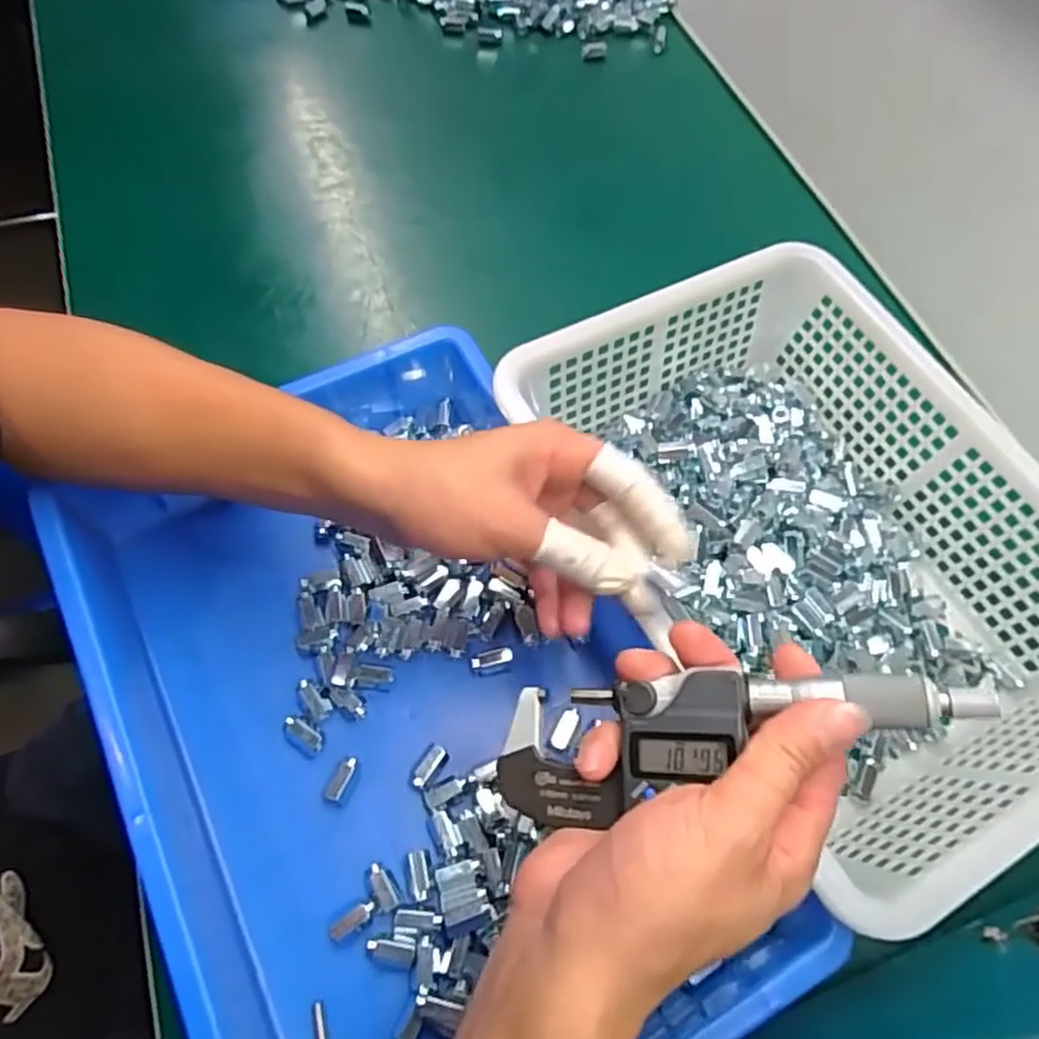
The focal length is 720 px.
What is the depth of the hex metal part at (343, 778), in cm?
35.6
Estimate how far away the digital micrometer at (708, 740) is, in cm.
24.6
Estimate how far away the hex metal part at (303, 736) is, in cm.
36.5
